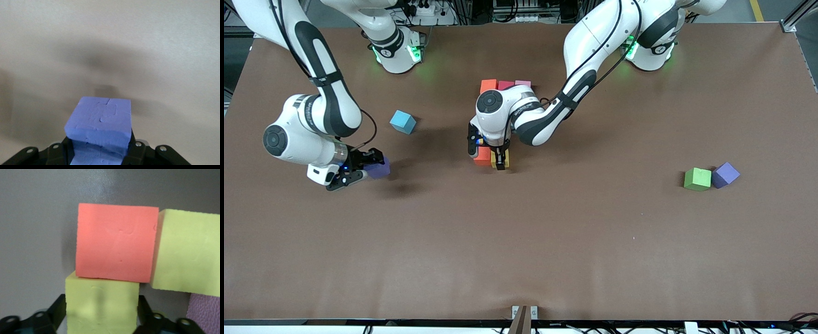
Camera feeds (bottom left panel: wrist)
In 3D, how far are the fingertips from the yellow block at (101, 306)?
A. 18.8 cm
B. 5.1 cm
C. 36.3 cm
D. 9.8 cm
B. 5.1 cm

Is the pink block at (204, 313) leftwards compared to the claw?
A. No
B. Yes
A. No

